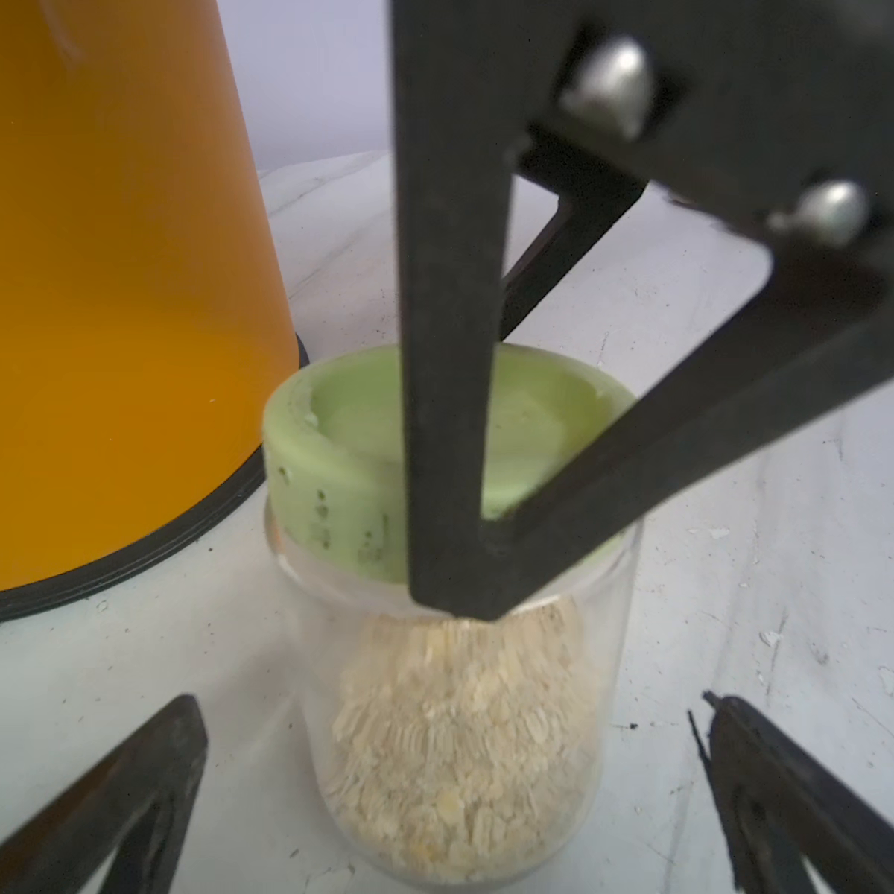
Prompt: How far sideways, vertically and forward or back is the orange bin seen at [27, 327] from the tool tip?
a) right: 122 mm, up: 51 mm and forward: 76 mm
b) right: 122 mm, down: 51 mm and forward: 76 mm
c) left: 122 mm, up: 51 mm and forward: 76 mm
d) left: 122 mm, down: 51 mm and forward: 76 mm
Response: c

